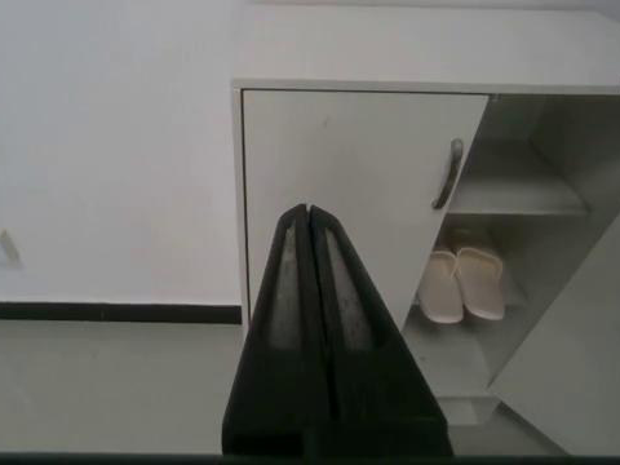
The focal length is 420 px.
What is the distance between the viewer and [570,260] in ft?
2.16

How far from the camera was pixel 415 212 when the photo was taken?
511 millimetres

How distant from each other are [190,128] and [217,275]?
0.37 meters

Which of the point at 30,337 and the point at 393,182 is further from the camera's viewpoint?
the point at 30,337

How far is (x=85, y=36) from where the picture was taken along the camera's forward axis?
0.61 meters

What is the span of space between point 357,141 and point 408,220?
0.13 meters

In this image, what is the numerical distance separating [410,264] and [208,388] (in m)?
0.60

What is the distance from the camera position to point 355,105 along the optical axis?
0.41 metres

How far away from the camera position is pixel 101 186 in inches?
30.54

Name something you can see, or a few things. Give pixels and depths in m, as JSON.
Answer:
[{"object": "shelf", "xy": [514, 193], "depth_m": 0.646}]

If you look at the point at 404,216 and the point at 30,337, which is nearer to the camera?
the point at 404,216

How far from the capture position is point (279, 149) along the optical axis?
0.43 metres

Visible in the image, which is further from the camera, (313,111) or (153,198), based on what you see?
(153,198)

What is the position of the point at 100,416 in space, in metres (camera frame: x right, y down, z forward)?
(-0.449, 0.394, 0.866)

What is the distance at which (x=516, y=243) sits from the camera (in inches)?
31.64

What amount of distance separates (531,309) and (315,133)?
0.54 meters

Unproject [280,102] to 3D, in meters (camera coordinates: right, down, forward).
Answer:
(-0.028, -0.121, 0.396)

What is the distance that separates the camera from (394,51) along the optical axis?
17.80 inches
